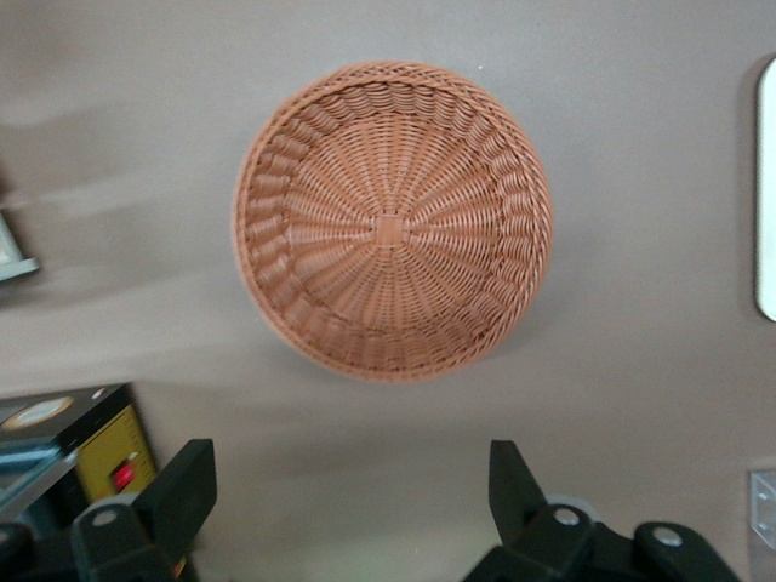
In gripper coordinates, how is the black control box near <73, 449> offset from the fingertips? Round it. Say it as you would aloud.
left by eleven inches; down by five inches; forward by eleven inches

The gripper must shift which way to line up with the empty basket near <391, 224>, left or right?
right

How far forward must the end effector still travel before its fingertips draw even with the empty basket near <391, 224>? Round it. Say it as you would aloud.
thirteen inches

